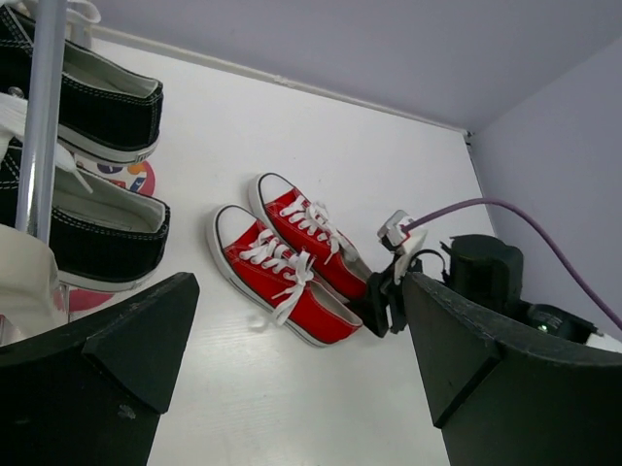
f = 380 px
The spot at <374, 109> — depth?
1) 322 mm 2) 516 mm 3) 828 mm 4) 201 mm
3
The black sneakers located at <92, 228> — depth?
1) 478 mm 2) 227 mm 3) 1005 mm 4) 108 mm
2
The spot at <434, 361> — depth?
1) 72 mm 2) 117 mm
2
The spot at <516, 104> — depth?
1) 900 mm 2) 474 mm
1
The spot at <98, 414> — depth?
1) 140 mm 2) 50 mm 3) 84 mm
3
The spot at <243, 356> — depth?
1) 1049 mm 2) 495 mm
2
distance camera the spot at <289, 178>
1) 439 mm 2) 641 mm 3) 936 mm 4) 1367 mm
2
